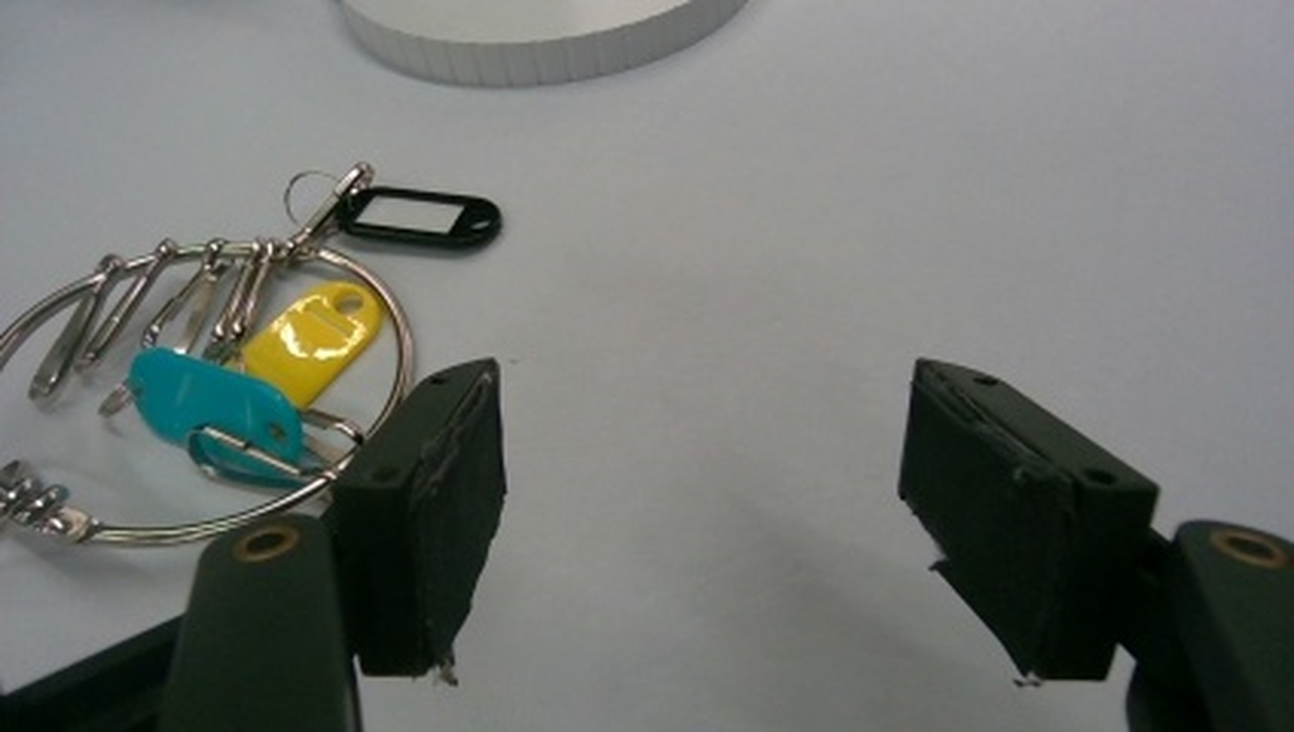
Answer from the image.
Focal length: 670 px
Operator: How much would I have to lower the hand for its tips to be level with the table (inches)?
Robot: I'd estimate 1.2 inches.
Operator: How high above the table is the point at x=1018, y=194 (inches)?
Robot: Its height is 0.0 inches.
